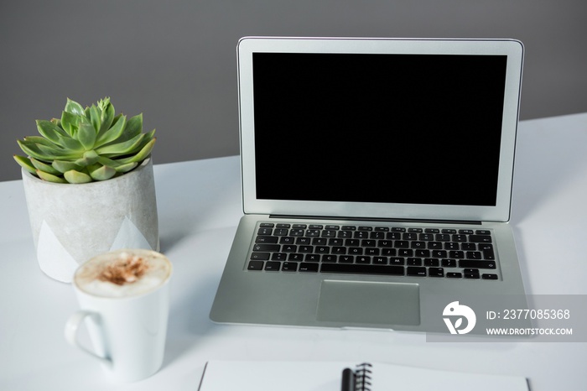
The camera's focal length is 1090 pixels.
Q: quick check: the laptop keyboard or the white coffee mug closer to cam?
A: the white coffee mug
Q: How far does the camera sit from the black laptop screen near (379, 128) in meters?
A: 1.26 meters
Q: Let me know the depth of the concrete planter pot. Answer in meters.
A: 1.16 meters
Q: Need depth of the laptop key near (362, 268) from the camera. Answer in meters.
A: 1.19 meters
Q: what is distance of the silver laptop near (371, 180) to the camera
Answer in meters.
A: 1.27 meters
